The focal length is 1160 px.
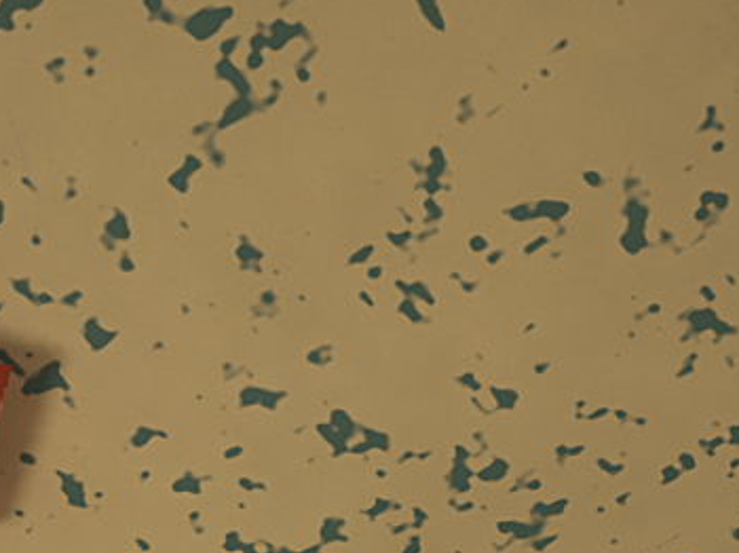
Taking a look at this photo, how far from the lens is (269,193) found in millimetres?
246

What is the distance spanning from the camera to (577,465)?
0.945 ft

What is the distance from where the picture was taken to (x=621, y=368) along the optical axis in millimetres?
276

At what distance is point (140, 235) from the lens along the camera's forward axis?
0.813 feet

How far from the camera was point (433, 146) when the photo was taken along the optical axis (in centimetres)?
24.5

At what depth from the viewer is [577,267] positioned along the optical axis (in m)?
0.26

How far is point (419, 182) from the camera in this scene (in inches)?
9.78
